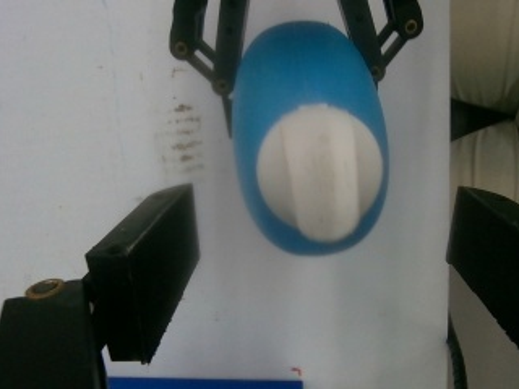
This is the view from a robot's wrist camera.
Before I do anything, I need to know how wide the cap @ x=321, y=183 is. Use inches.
1.3 in

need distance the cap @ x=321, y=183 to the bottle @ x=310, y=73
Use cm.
4.0 cm

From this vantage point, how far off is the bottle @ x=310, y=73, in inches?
4.2 in

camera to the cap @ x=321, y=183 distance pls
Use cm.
8.8 cm

